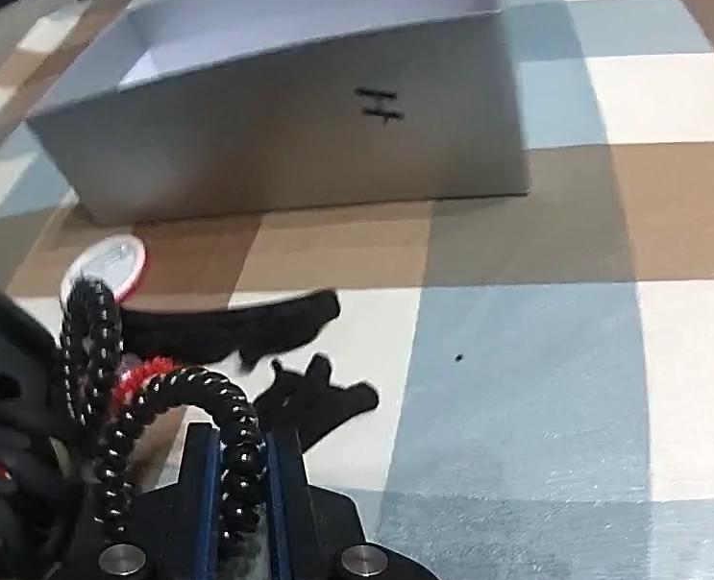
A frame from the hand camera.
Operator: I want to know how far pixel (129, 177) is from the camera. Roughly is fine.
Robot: roughly 22 cm
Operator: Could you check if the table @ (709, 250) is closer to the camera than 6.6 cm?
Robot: no
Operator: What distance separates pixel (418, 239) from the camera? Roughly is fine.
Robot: roughly 19 cm
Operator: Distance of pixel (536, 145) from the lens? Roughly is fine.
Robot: roughly 21 cm
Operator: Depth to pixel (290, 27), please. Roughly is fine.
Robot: roughly 26 cm
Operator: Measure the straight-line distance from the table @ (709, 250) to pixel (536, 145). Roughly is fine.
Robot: roughly 8 cm
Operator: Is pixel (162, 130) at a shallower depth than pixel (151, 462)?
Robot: no
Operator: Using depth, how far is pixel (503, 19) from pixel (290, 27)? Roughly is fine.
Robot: roughly 14 cm
